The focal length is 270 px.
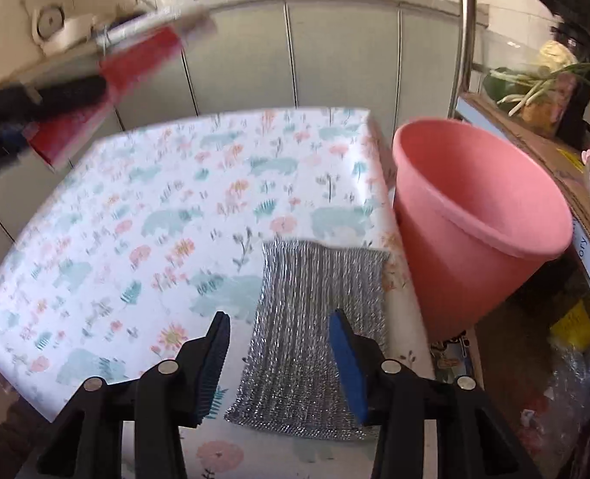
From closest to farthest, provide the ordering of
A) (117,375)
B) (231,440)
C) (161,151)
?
(231,440) < (117,375) < (161,151)

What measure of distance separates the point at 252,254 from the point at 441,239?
0.157 metres

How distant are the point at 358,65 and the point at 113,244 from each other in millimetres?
947

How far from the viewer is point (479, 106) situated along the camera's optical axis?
36.5 cm

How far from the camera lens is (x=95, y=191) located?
11.81 inches

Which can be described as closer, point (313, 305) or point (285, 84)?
point (313, 305)

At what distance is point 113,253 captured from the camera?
8.43 inches

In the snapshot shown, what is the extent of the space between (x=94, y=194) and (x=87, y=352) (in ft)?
0.827

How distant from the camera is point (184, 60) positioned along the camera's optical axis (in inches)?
29.93

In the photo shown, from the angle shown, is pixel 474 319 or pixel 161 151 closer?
pixel 474 319

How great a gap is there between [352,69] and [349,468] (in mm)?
1037

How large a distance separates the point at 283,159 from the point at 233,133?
11.3 cm

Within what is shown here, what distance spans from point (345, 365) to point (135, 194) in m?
0.303

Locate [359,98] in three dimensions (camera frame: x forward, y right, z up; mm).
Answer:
(891, 251, 536)

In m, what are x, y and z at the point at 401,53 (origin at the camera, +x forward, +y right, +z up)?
(0.732, 0.395, 0.677)

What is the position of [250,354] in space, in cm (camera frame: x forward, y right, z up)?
(14.2, -2.5, -6.6)

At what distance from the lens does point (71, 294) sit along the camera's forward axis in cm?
17.9

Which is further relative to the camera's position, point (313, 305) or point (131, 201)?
point (131, 201)

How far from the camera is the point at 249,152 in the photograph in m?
0.316

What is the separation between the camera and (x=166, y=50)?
0.357 ft

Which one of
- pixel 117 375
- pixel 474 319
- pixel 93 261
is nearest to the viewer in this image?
pixel 117 375

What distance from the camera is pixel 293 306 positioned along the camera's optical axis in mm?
158

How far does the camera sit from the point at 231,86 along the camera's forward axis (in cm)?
86.1
